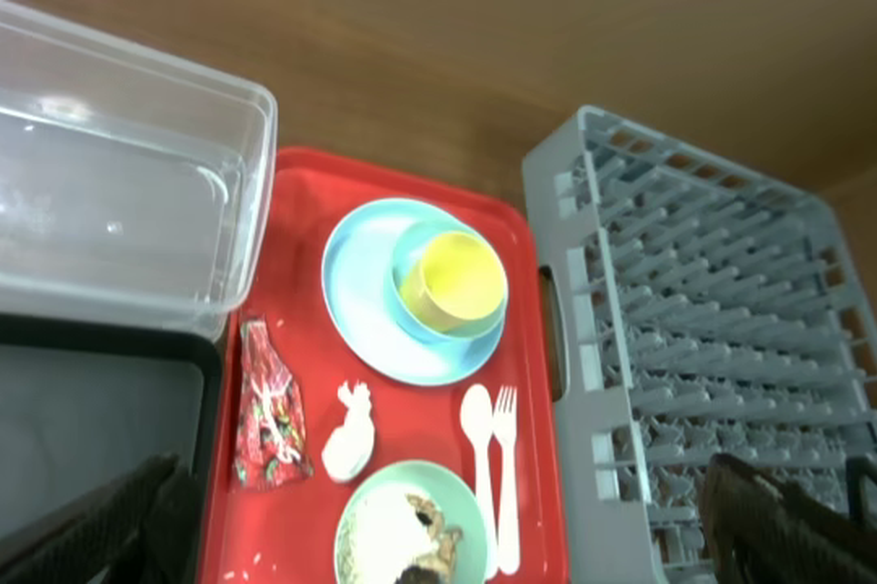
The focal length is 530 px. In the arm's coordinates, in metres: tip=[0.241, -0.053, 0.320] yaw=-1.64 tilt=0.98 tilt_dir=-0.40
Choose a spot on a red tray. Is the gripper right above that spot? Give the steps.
Red tray: pixel (276, 524)
Going straight down, the gripper lands at: (235, 525)
Error right in the picture: about 0.028 m
Error up in the picture: about 0.002 m
Picture right, in the arm's axes = (cos(yaw), sin(yaw)) = (cos(-1.64), sin(-1.64)) = (-0.069, -0.998)
Picture up, in the arm's axes = (-sin(yaw), cos(yaw)) = (0.998, -0.069)
Move = error right * picture right + error up * picture up = 0.028 * (-0.069, -0.998) + 0.002 * (0.998, -0.069) = (0.000, -0.028) m
Goal = tip + move = (0.241, -0.053) + (0.000, -0.028) = (0.241, -0.081) m
Length of the move = sqrt(0.000^2 + (-0.028)^2) = 0.028 m
Lined up (within 0.02 m)? 0.028 >= 0.02, so no
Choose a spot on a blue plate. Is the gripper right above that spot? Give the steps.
Blue plate: pixel (413, 362)
Going straight down, the gripper lands at: (235, 525)
Error right in the picture: about 0.127 m
Error up in the picture: about 0.138 m
Picture right, in the arm's axes = (cos(yaw), sin(yaw)) = (cos(-1.64), sin(-1.64)) = (-0.069, -0.998)
Picture up, in the arm's axes = (-sin(yaw), cos(yaw)) = (0.998, -0.069)
Move = error right * picture right + error up * picture up = 0.127 * (-0.069, -0.998) + 0.138 * (0.998, -0.069) = (0.129, -0.136) m
Goal = tip + move = (0.241, -0.053) + (0.129, -0.136) = (0.370, -0.189) m
Length of the move = sqrt(0.129^2 + (-0.136)^2) = 0.187 m
Lined up (within 0.02 m)? 0.187 >= 0.02, so no
